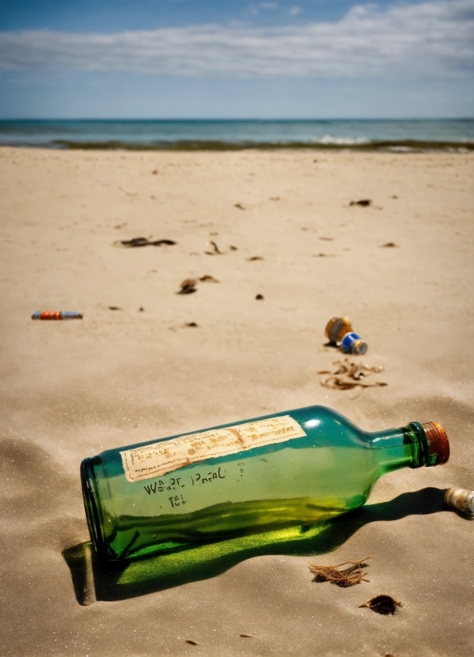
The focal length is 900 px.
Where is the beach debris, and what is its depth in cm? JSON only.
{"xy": [350, 375], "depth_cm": 95.9}
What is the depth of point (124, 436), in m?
0.842
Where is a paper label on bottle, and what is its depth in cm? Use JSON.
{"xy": [206, 447], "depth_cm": 68.0}
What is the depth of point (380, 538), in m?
0.694
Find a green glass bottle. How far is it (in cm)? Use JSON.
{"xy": [243, 479], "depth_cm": 67.9}
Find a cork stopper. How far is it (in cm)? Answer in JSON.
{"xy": [436, 443], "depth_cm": 70.4}
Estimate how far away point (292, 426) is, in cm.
70.3
